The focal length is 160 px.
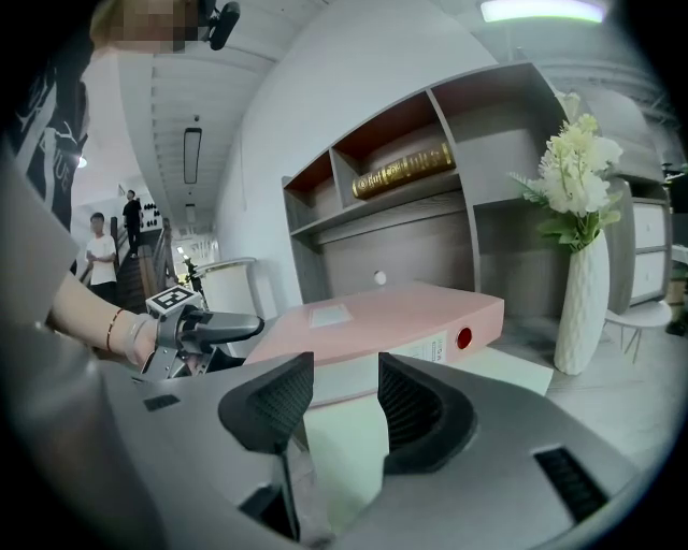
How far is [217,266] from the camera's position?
0.90 m

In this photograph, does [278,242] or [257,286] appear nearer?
[278,242]

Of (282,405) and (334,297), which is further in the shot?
(334,297)

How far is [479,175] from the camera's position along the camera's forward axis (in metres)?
0.29

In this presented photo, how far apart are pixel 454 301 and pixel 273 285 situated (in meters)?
1.27

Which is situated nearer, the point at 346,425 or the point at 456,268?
the point at 346,425

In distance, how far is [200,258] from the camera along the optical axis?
3.77 meters

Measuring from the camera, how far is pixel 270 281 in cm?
128.1

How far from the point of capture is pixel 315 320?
0.810 ft

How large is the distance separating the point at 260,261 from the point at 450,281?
141.6cm

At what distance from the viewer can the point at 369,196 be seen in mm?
352

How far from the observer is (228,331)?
15.5cm

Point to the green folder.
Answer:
(505,372)

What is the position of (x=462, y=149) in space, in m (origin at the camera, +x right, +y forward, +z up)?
(0.292, 0.290, 0.312)

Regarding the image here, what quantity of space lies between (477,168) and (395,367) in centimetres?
47.0

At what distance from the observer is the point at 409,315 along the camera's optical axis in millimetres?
200

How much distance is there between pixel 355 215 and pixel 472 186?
13.23 inches

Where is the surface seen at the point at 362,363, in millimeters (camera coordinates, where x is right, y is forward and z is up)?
(16, 137, -81)
